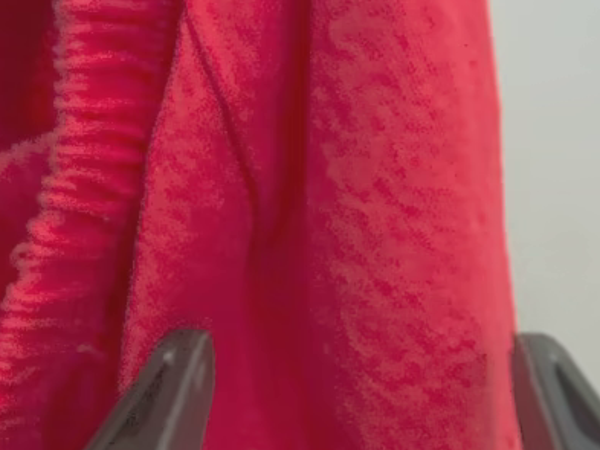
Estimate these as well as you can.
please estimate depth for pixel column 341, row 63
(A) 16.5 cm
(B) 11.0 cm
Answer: (B)
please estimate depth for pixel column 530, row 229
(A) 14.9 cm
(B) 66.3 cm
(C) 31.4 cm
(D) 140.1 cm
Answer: (B)
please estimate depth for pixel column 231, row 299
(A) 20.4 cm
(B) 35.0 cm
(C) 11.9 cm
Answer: (C)
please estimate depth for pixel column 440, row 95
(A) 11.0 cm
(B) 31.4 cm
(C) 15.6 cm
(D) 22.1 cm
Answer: (A)
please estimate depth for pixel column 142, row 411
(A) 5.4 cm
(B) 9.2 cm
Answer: (B)
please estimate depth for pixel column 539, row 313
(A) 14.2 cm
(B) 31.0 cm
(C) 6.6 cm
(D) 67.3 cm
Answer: (D)
